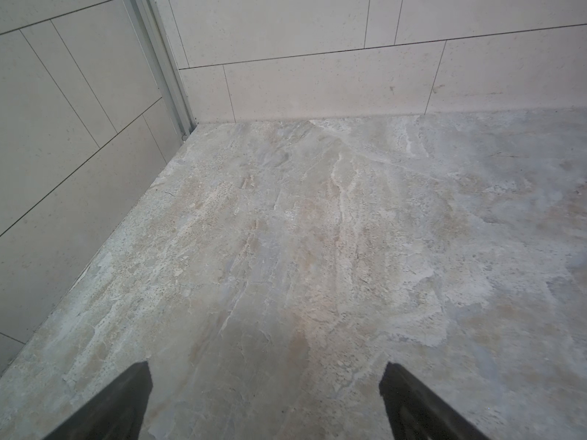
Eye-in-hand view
between point (425, 52) and point (188, 415) which is further from camera Point (425, 52), it's more distant.
Which is the closer of the two, point (236, 143) or point (434, 288)? Point (434, 288) is in front.
Find the distance between point (319, 107) and the camera. It's about 39.9 cm away.
